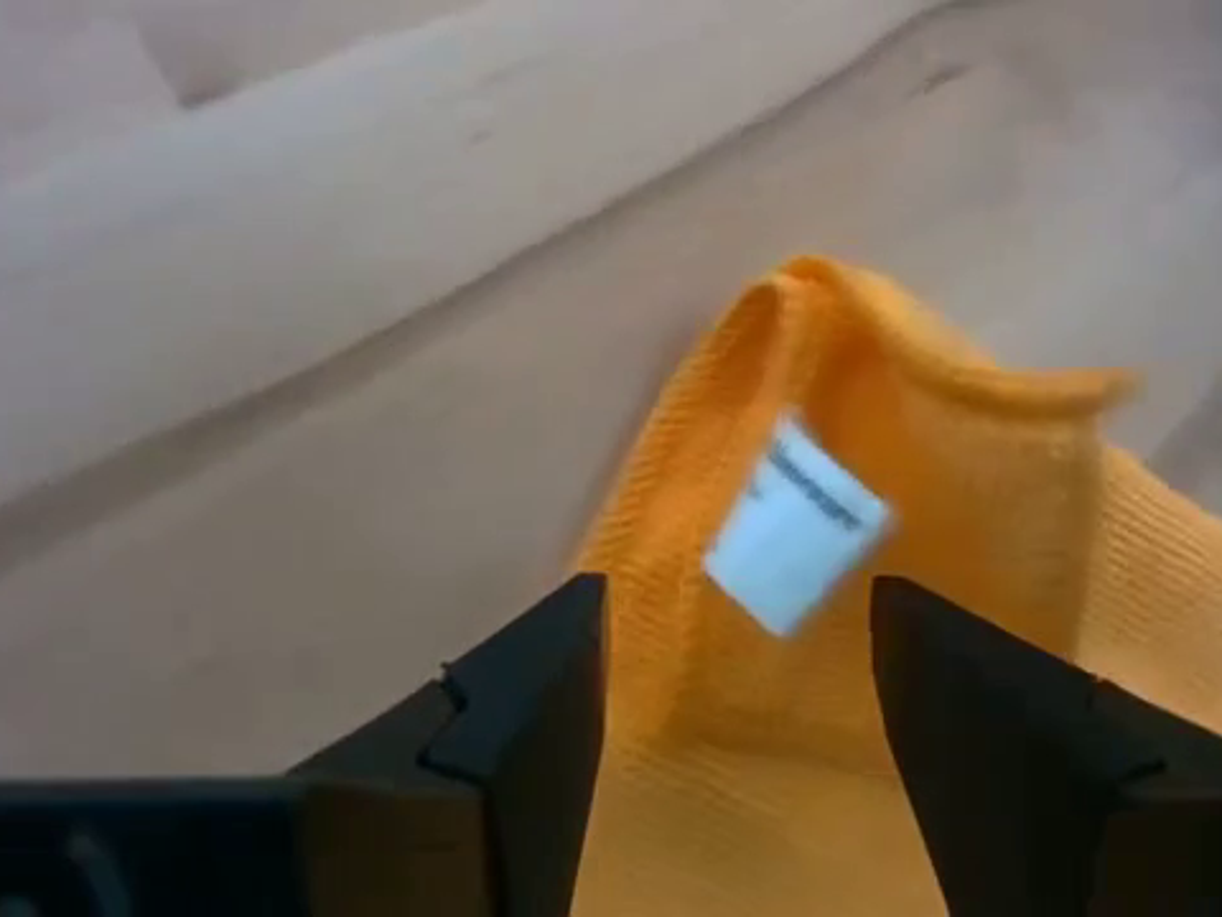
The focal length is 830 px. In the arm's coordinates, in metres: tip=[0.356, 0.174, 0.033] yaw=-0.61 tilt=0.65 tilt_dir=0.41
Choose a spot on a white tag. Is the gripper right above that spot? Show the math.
White tag: at (808, 520)
Where the gripper would land: (707, 612)
Error right in the picture: about 0.011 m
Error up in the picture: about 0.012 m
Picture right, in the arm's axes = (cos(yaw), sin(yaw)) = (cos(-0.61), sin(-0.61)) = (0.820, -0.573)
Picture up, in the arm's axes = (-sin(yaw), cos(yaw)) = (0.573, 0.820)
Move = error right * picture right + error up * picture up = 0.011 * (0.820, -0.573) + 0.012 * (0.573, 0.820) = (0.016, 0.004) m
Target = tip + move = (0.356, 0.174) + (0.016, 0.004) = (0.372, 0.178) m
Length of the move = sqrt(0.016^2 + 0.004^2) = 0.016 m
Lined up (within 0.02 m)? 0.016 < 0.02, so yes
